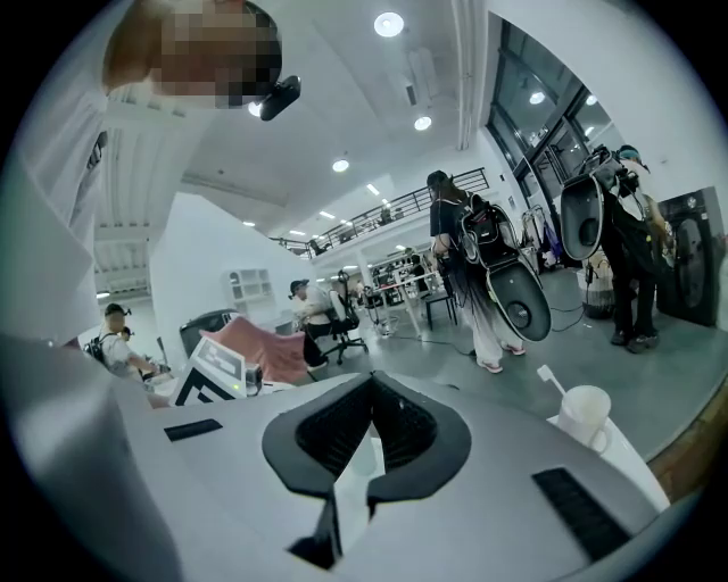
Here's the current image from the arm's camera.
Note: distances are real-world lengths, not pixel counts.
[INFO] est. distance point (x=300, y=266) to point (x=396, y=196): 14 feet
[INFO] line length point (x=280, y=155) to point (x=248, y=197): 7 feet
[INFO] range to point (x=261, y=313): 10 feet
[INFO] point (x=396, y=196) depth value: 19 feet
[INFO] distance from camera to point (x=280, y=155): 13 feet
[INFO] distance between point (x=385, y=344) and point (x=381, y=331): 2 feet
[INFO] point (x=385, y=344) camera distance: 7 feet
